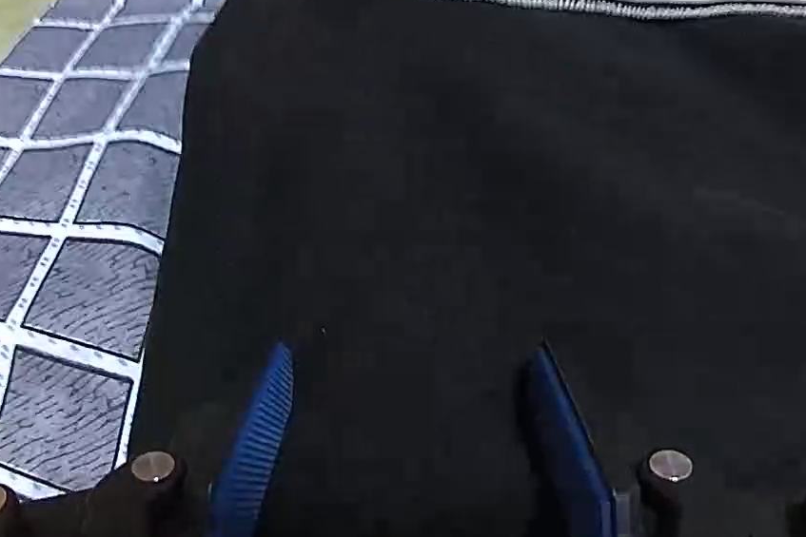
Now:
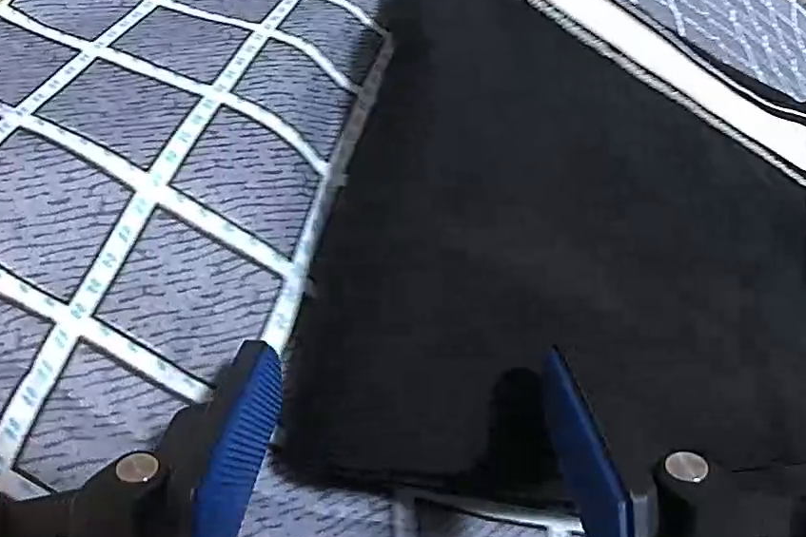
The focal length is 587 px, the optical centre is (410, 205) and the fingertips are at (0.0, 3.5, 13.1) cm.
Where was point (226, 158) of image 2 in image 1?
[67, 287]
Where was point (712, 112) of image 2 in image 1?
[646, 1]
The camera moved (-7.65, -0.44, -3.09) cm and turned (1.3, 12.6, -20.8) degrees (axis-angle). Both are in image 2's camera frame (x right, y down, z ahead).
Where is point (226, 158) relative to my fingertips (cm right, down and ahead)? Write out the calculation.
Same point in image 1: (67, 287)
Lens distortion: too large to triangulate
Depth: about 15.1 cm
Right of the camera: about -4.9 cm
Down from the camera: about -1.3 cm
Offset = (right, down, depth) - fingertips = (-4.9, -1.3, 15.1) - (0.0, 3.5, 13.1) = (-4.9, -4.8, 2.0) cm
Between the fingers? no
